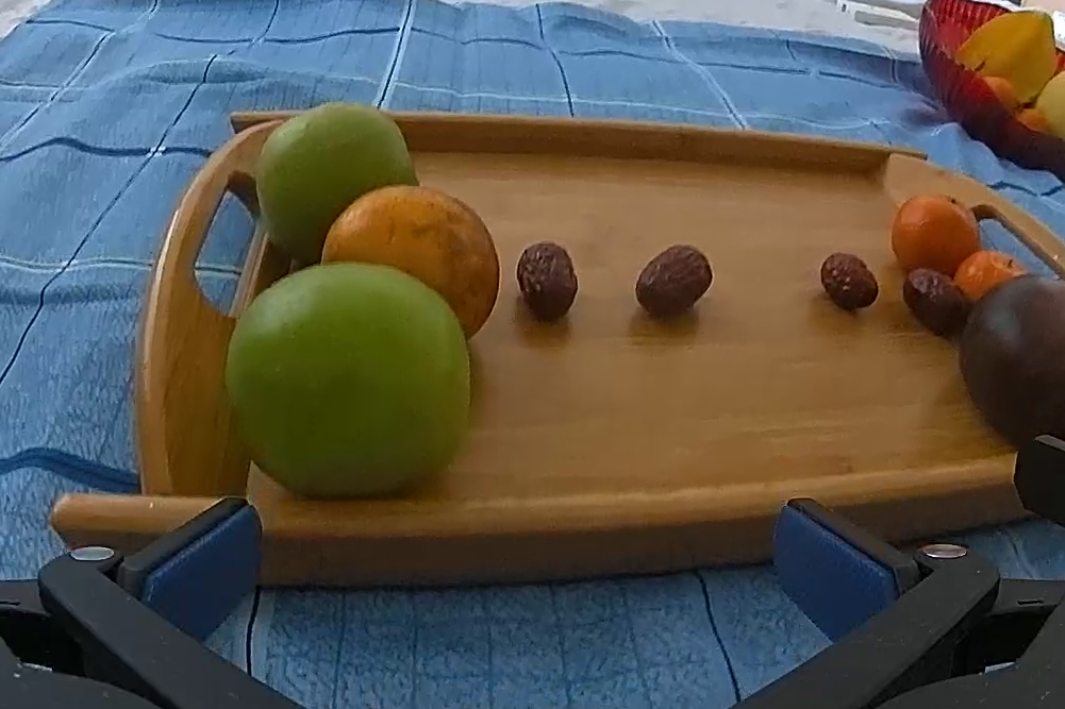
the green apple at pixel [346, 368] width, estimated (metres) = 0.055
measured depth of the red bowl (metres) = 0.569
camera-to-green apple at pixel [346, 368] distance (metres) = 0.164
